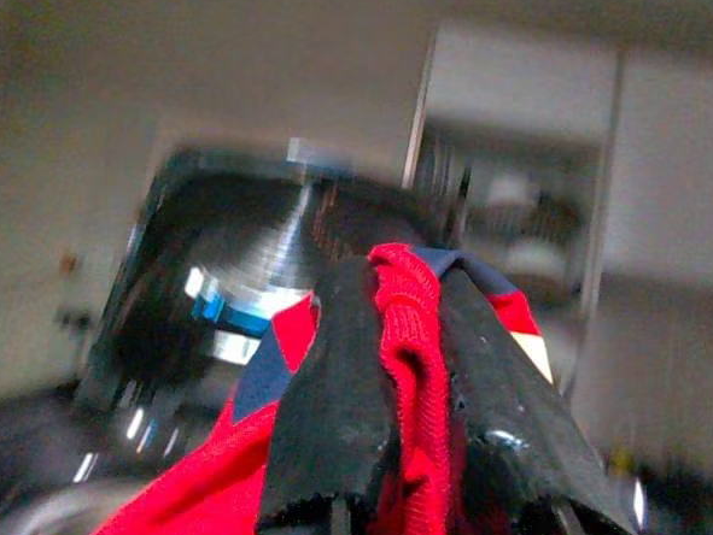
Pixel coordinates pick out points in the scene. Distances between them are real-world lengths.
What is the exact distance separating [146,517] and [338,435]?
0.162ft

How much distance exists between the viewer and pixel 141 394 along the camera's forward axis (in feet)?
2.102

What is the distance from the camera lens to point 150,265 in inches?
25.83

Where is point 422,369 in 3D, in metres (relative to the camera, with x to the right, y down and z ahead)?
(0.009, 0.013, 0.063)

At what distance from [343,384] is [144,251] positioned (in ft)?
2.206

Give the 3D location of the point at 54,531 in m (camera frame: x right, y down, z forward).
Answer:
(-0.325, 0.285, 0.532)

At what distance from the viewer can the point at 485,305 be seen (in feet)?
0.241

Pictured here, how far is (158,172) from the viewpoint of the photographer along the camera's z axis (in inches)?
28.74

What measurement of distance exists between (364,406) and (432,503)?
0.053 feet

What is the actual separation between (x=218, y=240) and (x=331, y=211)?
165 mm

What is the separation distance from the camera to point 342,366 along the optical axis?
6.1 centimetres

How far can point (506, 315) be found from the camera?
100 millimetres

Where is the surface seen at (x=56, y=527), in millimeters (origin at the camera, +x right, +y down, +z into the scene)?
(-327, 283, 537)

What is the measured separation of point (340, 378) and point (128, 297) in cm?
65.1

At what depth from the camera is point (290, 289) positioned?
2.262 ft

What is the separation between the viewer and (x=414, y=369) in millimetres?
64

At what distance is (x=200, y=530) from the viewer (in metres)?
0.078
